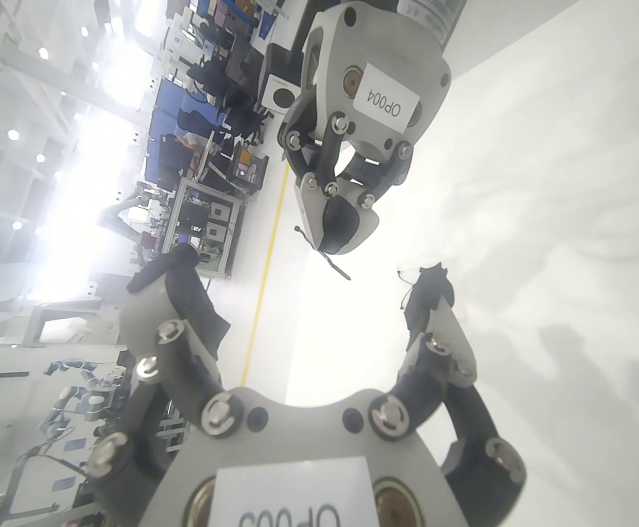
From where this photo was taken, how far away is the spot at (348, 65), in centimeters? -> about 10.1 centimeters
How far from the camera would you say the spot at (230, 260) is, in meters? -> about 3.346 meters
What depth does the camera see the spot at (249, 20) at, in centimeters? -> about 418.6 centimeters
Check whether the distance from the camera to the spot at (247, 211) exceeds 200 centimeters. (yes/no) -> yes
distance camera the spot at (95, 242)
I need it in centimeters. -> about 432.2 centimeters
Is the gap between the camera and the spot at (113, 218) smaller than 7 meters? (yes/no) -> yes
